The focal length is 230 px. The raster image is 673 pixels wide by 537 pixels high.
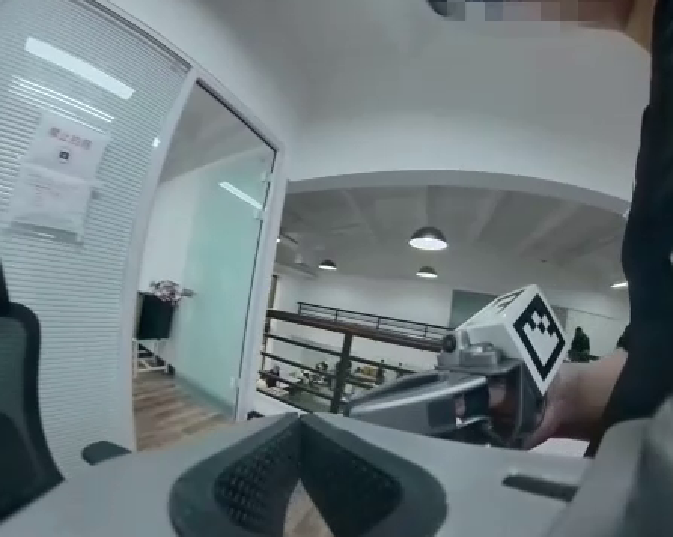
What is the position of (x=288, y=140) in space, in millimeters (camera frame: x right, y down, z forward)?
(-388, -1140, 1870)

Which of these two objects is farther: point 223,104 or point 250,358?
point 250,358

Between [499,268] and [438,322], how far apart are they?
230.2 centimetres

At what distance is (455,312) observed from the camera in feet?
20.639

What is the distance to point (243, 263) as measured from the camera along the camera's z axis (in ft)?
5.523

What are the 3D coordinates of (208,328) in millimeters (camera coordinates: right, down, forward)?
(-1113, 508, 1710)

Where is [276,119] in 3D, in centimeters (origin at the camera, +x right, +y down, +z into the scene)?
(-45.0, -125.0, 169.5)

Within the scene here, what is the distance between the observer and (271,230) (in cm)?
174.9

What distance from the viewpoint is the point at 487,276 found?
5.990 meters

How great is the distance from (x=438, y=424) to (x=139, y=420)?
80.12 inches

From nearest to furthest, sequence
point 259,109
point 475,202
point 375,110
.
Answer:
1. point 259,109
2. point 375,110
3. point 475,202

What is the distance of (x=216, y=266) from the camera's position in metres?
1.785

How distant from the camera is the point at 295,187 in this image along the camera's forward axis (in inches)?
82.51

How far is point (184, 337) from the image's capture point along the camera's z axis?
181.7cm

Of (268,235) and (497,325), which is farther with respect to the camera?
(268,235)

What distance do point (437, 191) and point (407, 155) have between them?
3096 millimetres

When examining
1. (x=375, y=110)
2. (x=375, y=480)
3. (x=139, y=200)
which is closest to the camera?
(x=375, y=480)

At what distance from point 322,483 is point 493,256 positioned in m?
7.406

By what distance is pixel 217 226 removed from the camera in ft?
6.095

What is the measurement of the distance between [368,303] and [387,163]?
576.6 centimetres

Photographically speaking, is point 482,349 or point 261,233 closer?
point 482,349

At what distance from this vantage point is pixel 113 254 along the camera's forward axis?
0.707m

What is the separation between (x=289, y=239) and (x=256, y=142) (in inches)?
134.70
